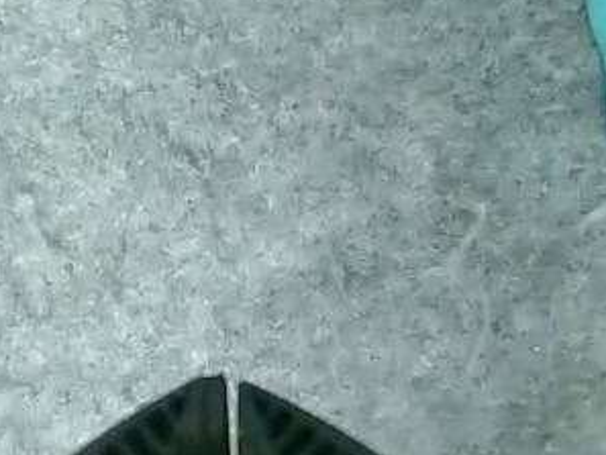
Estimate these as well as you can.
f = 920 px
What depth does the camera see the spot at column 578, row 82 at? Reply in plain English.
Answer:
The range from the camera to the spot at column 578, row 82 is 22.2 cm.
Estimate the camera's range to the spot at column 249, row 194. Reply in plain English.
Answer:
The range from the camera to the spot at column 249, row 194 is 22.9 cm.
The spot at column 535, row 31 and the spot at column 249, row 194: distance? Reply in plain English.
Answer:
The spot at column 249, row 194 lies at a distance from the spot at column 535, row 31 of about 7.8 cm.
